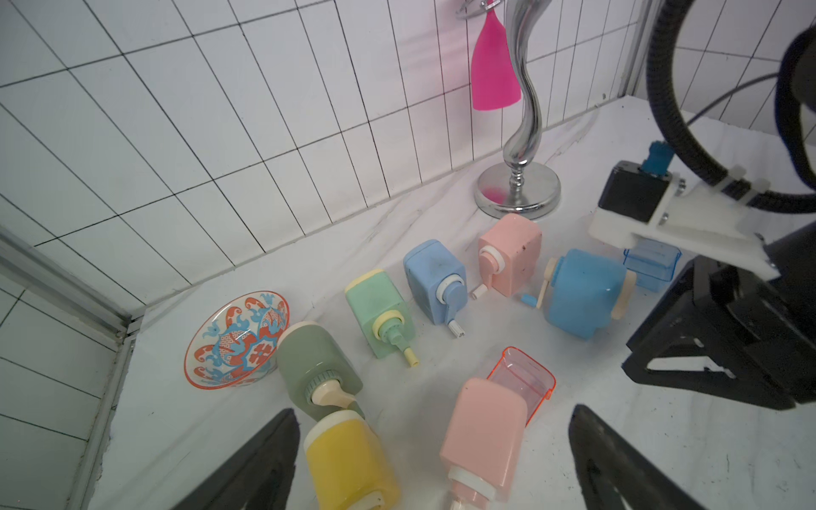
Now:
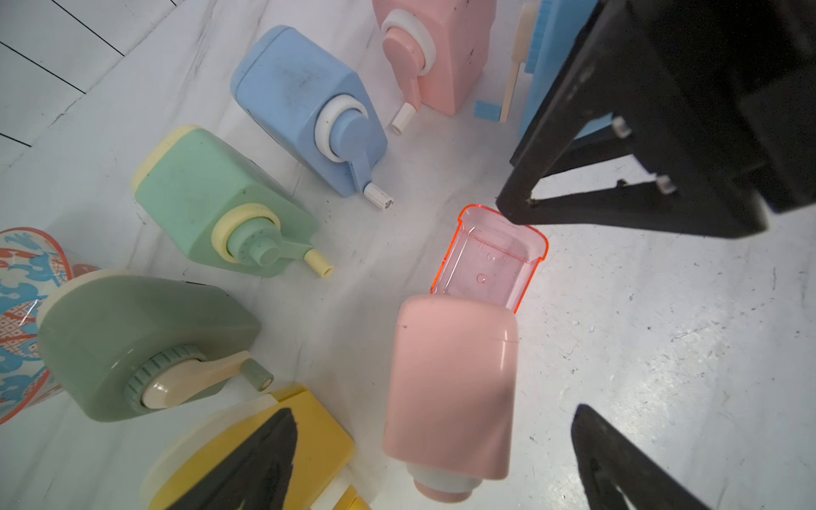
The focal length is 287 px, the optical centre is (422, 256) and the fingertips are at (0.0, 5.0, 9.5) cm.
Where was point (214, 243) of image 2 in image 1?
[374, 324]
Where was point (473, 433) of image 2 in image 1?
[496, 459]
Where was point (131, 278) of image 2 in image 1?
[324, 330]
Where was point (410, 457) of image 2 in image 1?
[458, 462]
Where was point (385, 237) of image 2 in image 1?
[453, 355]
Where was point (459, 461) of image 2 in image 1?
[486, 474]
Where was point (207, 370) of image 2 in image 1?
[340, 394]
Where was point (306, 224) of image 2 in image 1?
[410, 332]
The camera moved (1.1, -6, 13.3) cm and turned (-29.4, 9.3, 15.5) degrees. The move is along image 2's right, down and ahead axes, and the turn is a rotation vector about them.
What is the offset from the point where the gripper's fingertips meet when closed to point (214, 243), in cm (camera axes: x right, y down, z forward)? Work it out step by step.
Same point in image 1: (374, 324)
Lens distortion: small
With the camera's turn undone = (374, 324) rotated by (29.4, -9.3, -15.5) degrees = (324, 192)
Disparity in x = 324 - 214 = 110 px
Pixels from centre = 324 - 422 = -98 px
Depth = (focal length * move right - pixels from centre * move ahead) / disparity = (287 * 1.1 - (-98) * 13.3) / 110 = (315.7 - (-1303.4)) / 110 = 1619.1 / 110 = 14.7 cm
Right of the camera = (x - centre x) * depth / focal length = (214 - 422) * 14.7 / 287 = -10.7 cm
Down from the camera = (y - centre y) * depth / focal length = (243 - 256) * 14.7 / 287 = -0.7 cm
Offset = (right, down, depth) - fingertips = (-10.7, -0.7, 14.7) - (0.0, 5.0, 9.5) = (-10.7, -5.7, 5.2) cm
Between the fingers? no
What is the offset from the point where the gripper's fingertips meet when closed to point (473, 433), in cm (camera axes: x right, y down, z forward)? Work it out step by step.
Same point in image 1: (496, 459)
Lens distortion: small
With the camera's turn undone = (496, 459) rotated by (29.4, -9.3, -15.5) degrees = (463, 269)
Disparity in y = 269 - 433 = -164 px
Pixels from centre = 269 - 256 = 13 px
Depth = (focal length * move down - pixels from centre * move ahead) / disparity = (287 * (-6) - 13 * 13.3) / (-164) = (-1722 - 172.9) / (-164) = -1894.9 / (-164) = 11.6 cm
Right of the camera ~ 2.0 cm
Down from the camera ~ 6.8 cm
Offset = (right, down, depth) - fingertips = (2.0, 6.8, 11.6) - (0.0, 5.0, 9.5) = (2.0, 1.8, 2.1) cm
Between the fingers? no
